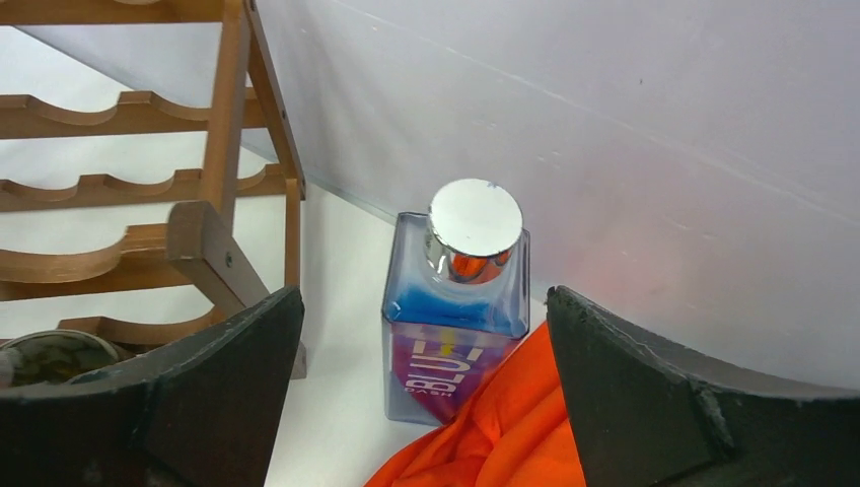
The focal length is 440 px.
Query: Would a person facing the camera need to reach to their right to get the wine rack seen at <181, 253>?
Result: Yes
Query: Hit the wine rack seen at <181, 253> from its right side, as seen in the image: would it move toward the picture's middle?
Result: No
